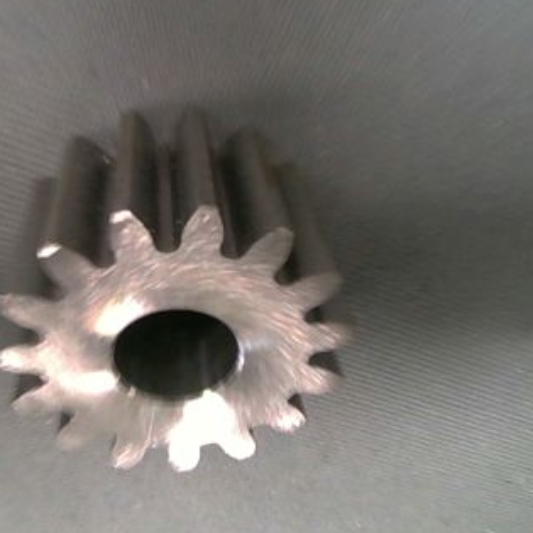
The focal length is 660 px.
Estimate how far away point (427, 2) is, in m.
0.081
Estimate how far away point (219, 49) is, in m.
0.083
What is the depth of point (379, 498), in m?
0.137
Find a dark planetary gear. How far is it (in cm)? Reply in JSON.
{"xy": [171, 340], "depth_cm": 8.4}
